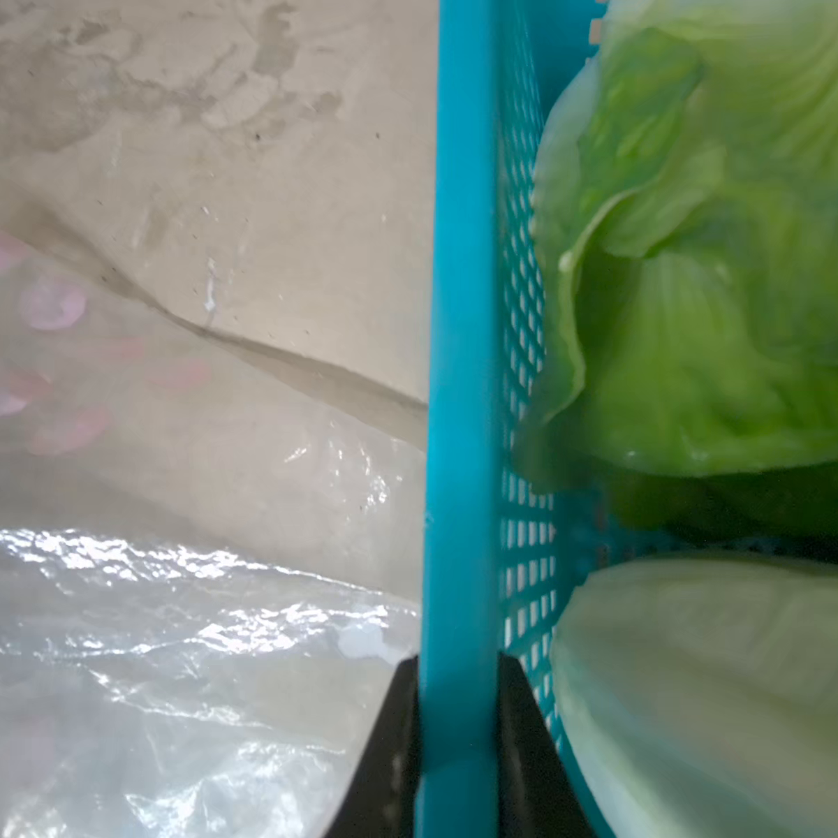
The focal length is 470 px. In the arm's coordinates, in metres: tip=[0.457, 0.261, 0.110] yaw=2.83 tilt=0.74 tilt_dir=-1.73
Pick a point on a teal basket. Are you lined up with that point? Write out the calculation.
Teal basket: at (487, 327)
Where the gripper would land if it went straight down: (457, 686)
Error right in the image ≈ 0.009 m
Error up in the image ≈ 0.064 m
Image right, in the arm's axes = (cos(yaw), sin(yaw)) = (cos(2.83), sin(2.83)) = (-0.952, 0.307)
Image up, in the arm's axes = (-sin(yaw), cos(yaw)) = (-0.307, -0.952)
Move = error right × image right + error up × image up = 0.009 × (-0.952, 0.307) + 0.064 × (-0.307, -0.952) = (-0.028, -0.058) m
Goal = tip + move = (0.457, 0.261) + (-0.028, -0.058) = (0.429, 0.203) m
Distance to move = √((-0.028)² + (-0.058)²) = 0.064 m
Lined up (within 0.02 m)? 0.064 ≥ 0.02, so no
